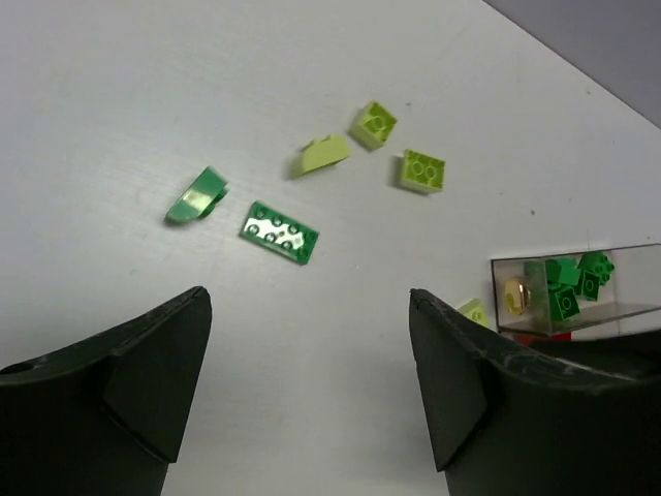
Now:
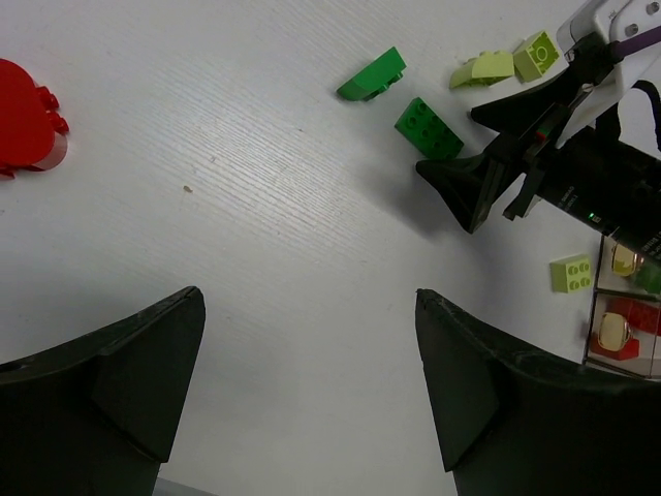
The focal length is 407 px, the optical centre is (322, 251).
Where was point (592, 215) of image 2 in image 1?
moved
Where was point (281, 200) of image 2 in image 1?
hidden
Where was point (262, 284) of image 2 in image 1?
hidden
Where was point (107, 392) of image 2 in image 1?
on the gripper
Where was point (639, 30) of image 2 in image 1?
moved
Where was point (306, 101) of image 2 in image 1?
[131, 241]
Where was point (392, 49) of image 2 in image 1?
[206, 171]
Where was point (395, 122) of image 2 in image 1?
[238, 232]
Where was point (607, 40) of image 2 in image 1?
moved
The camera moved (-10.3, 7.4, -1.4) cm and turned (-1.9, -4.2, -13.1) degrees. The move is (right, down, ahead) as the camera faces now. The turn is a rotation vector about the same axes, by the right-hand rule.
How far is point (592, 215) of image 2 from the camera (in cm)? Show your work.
Same point in image 1: it moved, so can't triangulate
Depth ≈ 27.1 cm
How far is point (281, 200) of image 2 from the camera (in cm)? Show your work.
Same point in image 1: hidden, so can't triangulate
Depth ≈ 32.9 cm
